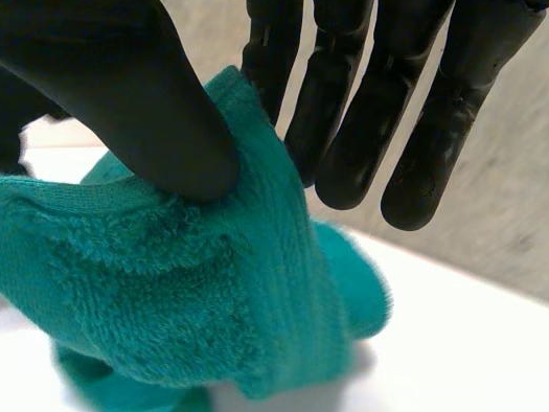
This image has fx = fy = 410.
- So which is further, pixel 236,28 or pixel 539,236? Tell me briefly.
- Pixel 236,28 is further away.
- Which is nearer to us in this shot, pixel 370,398 or pixel 470,290? Tell me briefly.
- Pixel 370,398 is in front.
- More than 2000 millimeters between the camera and pixel 63,131?
- Nope.
- Identify whichever of pixel 99,145 and pixel 29,154 lies farther from the camera. Tell me briefly.
- Probably pixel 99,145.
- Distance from pixel 29,154 to pixel 470,290? Tell me briefly.
- About 725 millimeters apart.
